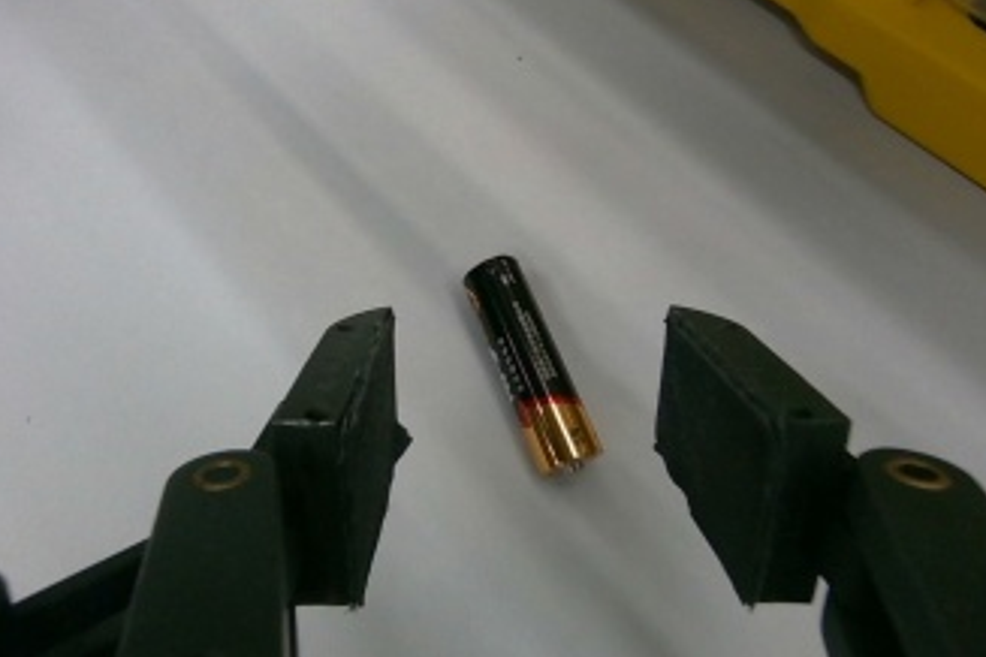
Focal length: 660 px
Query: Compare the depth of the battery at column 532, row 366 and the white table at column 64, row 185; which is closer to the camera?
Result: The battery
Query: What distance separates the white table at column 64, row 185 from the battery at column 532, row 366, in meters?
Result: 0.137 meters
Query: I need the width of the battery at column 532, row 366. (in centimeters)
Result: 1.3 centimeters
